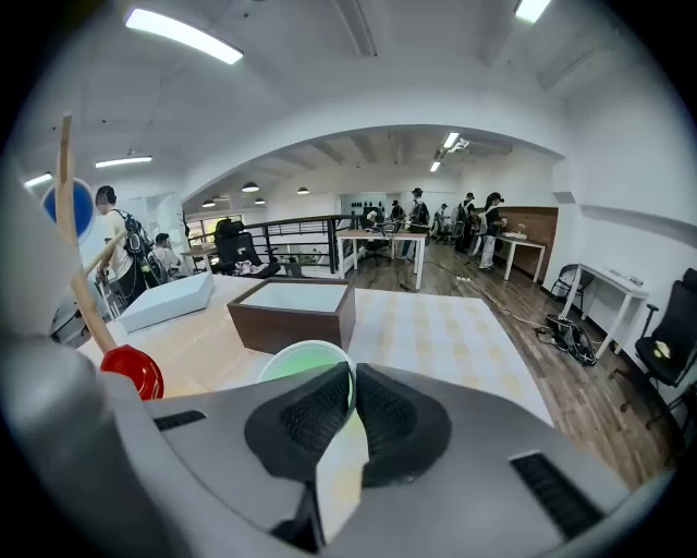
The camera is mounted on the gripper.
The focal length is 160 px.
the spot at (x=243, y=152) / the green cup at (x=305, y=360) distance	3.93 meters.
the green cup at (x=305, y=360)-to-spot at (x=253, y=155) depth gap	2.19 meters.
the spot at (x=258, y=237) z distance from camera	2.93 meters.
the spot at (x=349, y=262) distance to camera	3.03 meters.
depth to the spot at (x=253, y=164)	2.54 meters.
